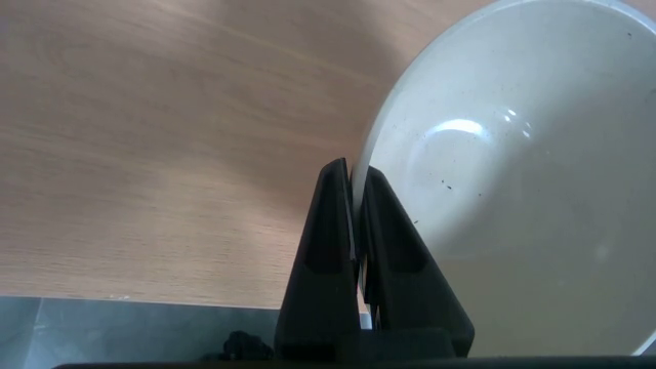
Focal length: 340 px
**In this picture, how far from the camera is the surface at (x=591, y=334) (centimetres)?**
around 13.4 cm

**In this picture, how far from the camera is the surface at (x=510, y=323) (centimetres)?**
around 14.4 cm

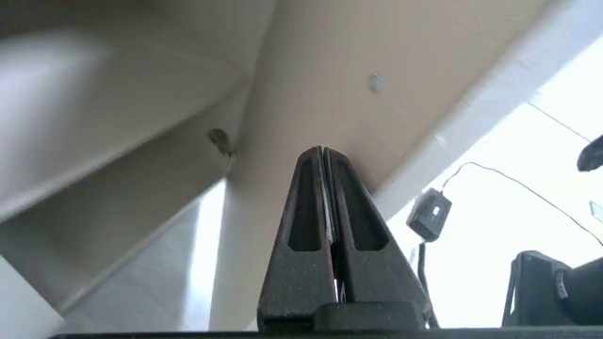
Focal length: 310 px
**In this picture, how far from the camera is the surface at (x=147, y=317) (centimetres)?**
around 58.8 cm

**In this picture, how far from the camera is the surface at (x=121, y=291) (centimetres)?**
around 59.4 cm

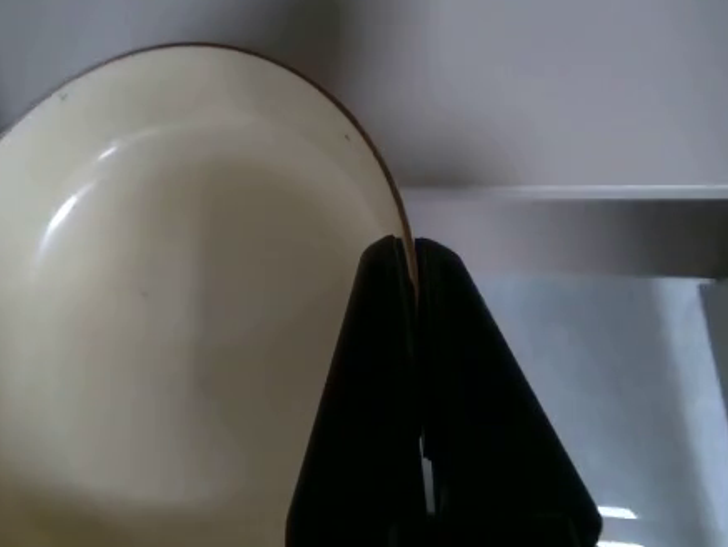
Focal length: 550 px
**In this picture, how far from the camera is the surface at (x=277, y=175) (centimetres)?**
around 15.8 cm

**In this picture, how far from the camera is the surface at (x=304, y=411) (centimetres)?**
around 15.3 cm

